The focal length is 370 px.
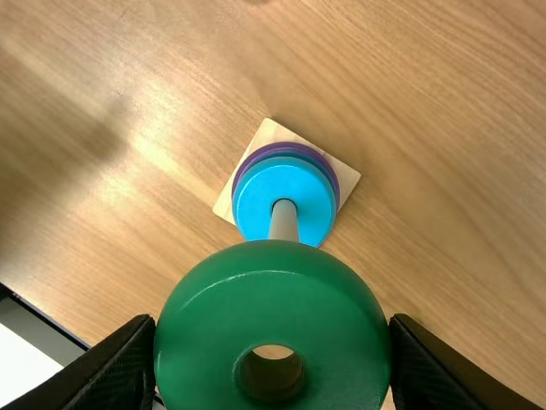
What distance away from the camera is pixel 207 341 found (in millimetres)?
79

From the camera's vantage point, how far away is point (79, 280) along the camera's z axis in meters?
0.318

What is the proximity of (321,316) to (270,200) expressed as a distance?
0.467ft

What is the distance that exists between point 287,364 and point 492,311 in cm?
29.1

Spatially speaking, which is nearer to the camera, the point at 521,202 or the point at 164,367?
the point at 164,367

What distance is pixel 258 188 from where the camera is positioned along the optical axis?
21.6cm

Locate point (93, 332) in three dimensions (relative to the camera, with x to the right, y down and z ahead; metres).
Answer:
(-0.163, 0.116, 0.328)

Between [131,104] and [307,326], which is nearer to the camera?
[307,326]

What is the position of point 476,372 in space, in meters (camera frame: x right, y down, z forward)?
(0.035, 0.029, 0.063)

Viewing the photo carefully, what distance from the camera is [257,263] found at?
79mm

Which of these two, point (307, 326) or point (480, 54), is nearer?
point (307, 326)

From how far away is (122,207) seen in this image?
0.994 ft

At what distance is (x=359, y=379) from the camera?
3.20 inches

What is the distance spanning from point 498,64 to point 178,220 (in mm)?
278

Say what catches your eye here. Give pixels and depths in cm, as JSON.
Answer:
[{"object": "peg", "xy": [283, 221], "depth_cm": 17.9}]

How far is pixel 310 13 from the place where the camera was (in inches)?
10.55

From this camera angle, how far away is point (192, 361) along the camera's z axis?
0.080 metres

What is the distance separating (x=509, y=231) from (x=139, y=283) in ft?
1.036
